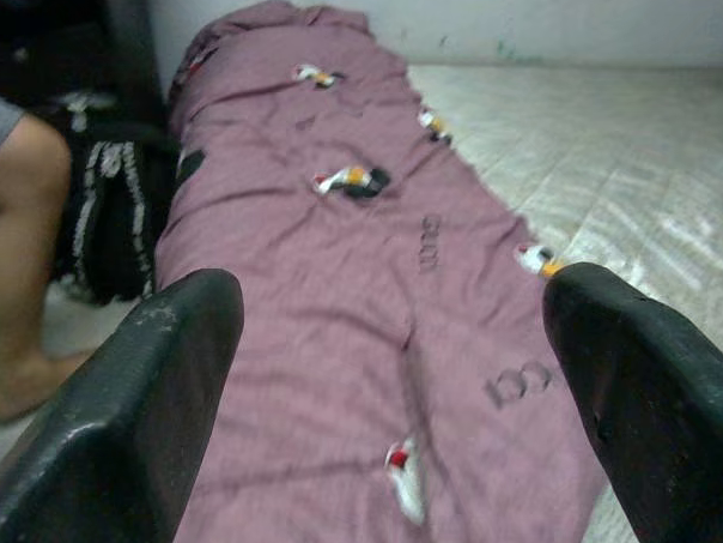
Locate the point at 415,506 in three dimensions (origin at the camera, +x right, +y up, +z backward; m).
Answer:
(0.039, -0.170, -0.356)

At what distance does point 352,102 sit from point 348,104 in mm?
17

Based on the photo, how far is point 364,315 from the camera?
0.509 metres

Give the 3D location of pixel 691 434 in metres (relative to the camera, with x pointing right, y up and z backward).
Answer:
(0.041, -0.020, -0.061)

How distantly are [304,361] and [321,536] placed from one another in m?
0.162

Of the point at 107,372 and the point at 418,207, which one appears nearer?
the point at 107,372

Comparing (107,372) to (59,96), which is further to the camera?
(59,96)

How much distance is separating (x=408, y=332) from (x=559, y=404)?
0.165 metres

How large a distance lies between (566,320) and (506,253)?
55.8 centimetres

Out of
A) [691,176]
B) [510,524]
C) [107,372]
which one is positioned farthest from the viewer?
[691,176]

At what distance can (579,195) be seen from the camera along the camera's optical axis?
0.830 meters

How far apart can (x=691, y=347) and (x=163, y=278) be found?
0.641m

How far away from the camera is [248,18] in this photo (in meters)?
1.208

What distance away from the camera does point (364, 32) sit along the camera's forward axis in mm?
1285

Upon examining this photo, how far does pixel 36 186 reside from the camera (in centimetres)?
68.4

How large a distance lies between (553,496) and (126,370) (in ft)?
1.134

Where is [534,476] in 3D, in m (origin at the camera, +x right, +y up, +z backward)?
(0.121, -0.144, -0.343)

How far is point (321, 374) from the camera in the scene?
451 mm

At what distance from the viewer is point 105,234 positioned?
1.029 m

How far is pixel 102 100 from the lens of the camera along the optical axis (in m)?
0.993

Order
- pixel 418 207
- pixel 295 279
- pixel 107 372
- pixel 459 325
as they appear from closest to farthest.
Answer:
pixel 107 372
pixel 459 325
pixel 295 279
pixel 418 207

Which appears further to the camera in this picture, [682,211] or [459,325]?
[682,211]

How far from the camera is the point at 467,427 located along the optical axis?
0.373m
